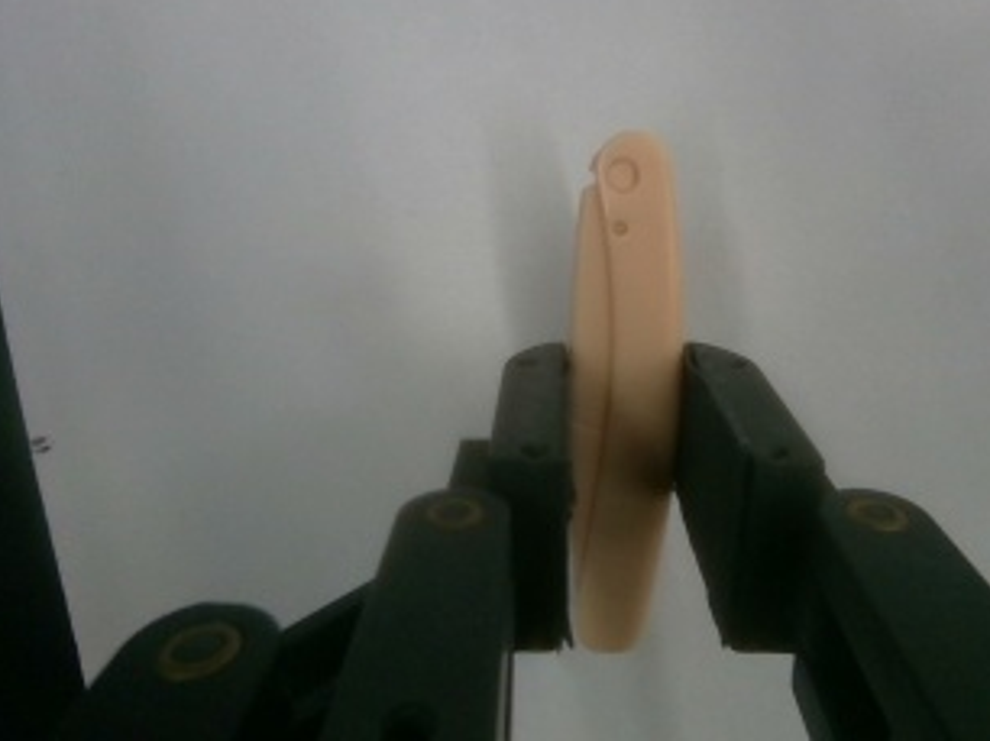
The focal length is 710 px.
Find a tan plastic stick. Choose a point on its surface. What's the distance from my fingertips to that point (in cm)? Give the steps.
Where the fingertips would meet: at (614, 393), depth: about 11.2 cm
Tan plastic stick: at (629, 296), depth: about 8.8 cm
Forward = object depth - fingertip depth = 8.8 - 11.2 = -2.4 cm
Right of the fingertips: about 0.0 cm
Down from the fingertips: about -1.4 cm
Distance = sqrt(forward^2 + right^2 + down^2) = sqrt((-2.4)^2 + 0.0^2 + (-1.4)^2) = 2.8 cm
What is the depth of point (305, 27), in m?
0.128
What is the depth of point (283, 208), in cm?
12.7
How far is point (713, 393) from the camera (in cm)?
8.3
